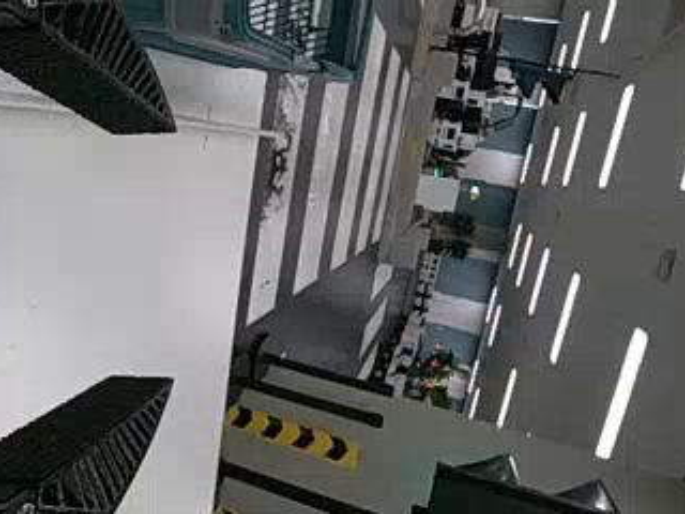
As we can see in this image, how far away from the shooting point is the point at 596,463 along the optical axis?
2.80 meters

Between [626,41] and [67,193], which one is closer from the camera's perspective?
[67,193]

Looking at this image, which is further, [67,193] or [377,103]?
[377,103]

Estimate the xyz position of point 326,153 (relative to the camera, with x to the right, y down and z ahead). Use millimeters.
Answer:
(-119, -770, 3436)

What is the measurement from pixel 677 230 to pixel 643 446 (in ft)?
5.49

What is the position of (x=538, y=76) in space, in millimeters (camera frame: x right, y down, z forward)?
(2484, -2300, 5856)

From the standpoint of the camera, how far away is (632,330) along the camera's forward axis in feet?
13.16

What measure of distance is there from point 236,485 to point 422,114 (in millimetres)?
5974

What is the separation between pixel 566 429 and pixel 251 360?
3.94m

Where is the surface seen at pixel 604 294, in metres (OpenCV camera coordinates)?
(2.798, 0.400, 4.942)

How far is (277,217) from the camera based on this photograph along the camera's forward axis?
2806mm

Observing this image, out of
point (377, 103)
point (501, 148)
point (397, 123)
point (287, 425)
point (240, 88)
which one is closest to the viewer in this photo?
point (240, 88)

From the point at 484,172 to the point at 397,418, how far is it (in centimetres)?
1196.6

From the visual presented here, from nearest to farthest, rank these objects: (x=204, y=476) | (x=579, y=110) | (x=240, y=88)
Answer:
(x=240, y=88)
(x=204, y=476)
(x=579, y=110)

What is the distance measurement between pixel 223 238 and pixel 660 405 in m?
3.71

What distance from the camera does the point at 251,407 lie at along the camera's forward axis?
2.71m

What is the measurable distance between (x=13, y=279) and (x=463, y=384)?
13850mm

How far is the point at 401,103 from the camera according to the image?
5962 mm

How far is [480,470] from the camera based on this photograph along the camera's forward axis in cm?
183.0

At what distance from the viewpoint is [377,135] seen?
4.98 m

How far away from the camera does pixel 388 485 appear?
7.817 feet

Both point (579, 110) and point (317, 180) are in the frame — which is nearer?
point (317, 180)

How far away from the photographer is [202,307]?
2.057 feet
